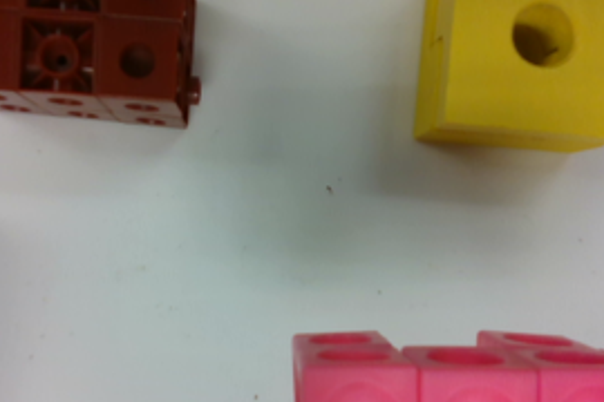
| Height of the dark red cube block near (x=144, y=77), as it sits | 4 centimetres |
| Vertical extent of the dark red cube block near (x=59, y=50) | 4 centimetres |
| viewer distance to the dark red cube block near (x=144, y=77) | 17 centimetres |
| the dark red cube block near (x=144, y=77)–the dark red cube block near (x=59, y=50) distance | 2 centimetres |
